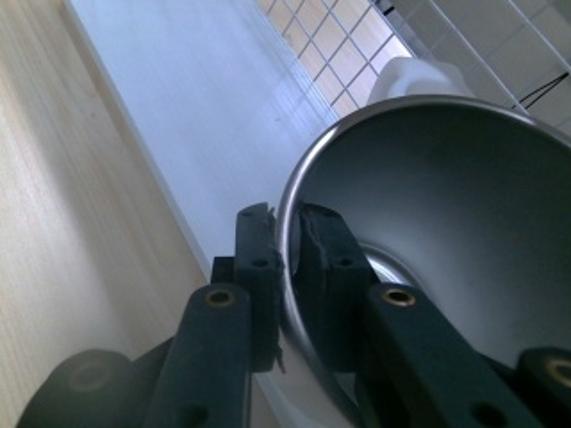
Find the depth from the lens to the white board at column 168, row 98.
22.9 cm

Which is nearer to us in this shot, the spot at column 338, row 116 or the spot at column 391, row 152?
the spot at column 391, row 152

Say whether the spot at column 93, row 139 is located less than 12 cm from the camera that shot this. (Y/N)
N

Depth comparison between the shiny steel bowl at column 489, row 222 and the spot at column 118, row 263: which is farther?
the spot at column 118, row 263

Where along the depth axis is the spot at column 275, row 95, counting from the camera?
27.8 cm

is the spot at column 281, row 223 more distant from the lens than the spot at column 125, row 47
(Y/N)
N

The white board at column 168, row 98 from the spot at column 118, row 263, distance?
10.5 cm

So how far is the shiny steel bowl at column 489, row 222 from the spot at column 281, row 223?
10.6 cm

